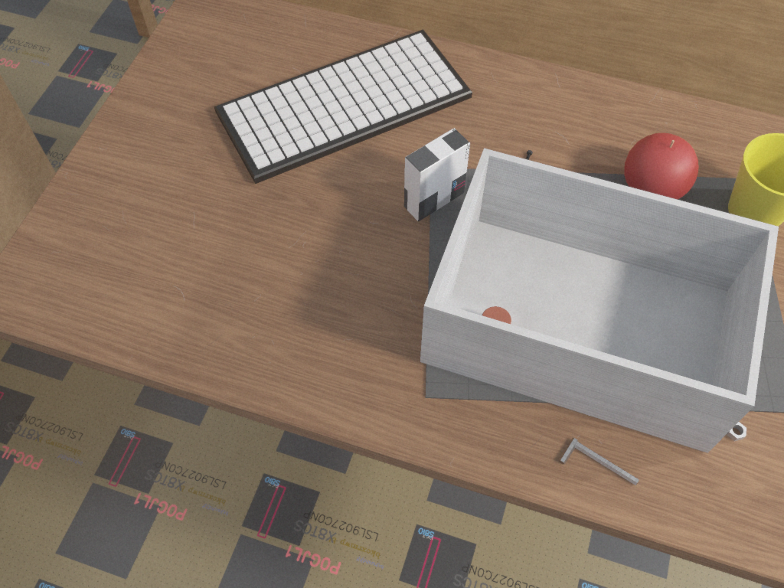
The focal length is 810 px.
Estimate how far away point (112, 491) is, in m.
1.493
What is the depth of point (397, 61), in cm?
105.8
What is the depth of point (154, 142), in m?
1.010
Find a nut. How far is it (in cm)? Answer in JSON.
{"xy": [740, 429], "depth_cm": 81.6}
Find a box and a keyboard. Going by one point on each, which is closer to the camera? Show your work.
Box: pixel (436, 174), depth ~ 89.1 cm
Keyboard: pixel (340, 105), depth ~ 102.3 cm
Compare the depths: 89.1 < 102.3
Answer: box
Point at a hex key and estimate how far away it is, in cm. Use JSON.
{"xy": [596, 458], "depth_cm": 79.9}
